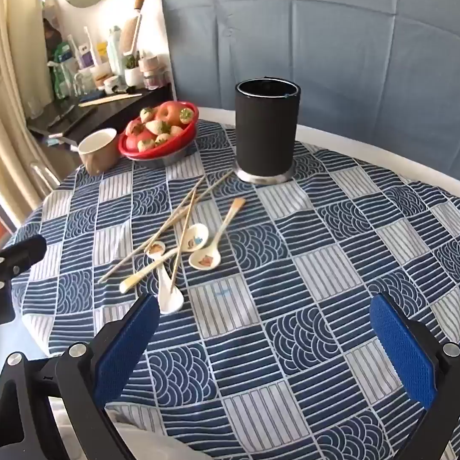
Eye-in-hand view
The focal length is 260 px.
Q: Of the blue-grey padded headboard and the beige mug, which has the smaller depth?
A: blue-grey padded headboard
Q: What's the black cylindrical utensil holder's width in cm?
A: 9.9
